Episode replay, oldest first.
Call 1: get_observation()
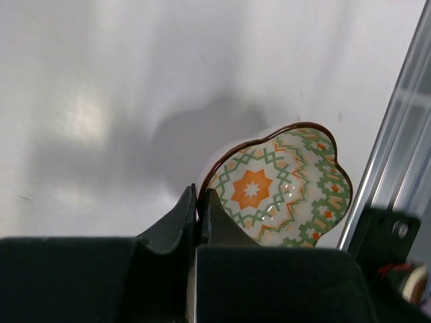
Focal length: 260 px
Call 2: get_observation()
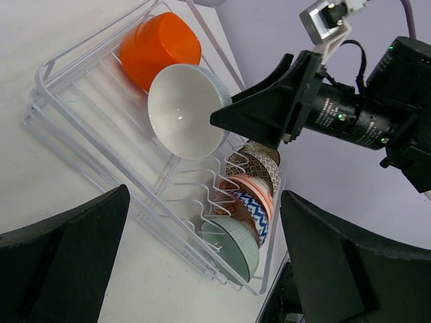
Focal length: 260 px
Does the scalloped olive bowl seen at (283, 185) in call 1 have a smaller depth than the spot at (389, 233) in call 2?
Yes
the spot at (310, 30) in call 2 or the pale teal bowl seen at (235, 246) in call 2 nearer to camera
The spot at (310, 30) in call 2
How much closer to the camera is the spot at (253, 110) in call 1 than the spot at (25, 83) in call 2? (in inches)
4.5 inches
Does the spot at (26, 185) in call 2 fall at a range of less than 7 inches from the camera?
No
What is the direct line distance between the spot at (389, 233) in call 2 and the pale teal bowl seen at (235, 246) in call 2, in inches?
24.2 inches
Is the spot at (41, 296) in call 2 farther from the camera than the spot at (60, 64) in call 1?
No
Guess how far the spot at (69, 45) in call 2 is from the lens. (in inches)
14.1 inches
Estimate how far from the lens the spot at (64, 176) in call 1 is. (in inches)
6.5 inches
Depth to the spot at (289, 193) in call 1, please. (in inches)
7.0 inches
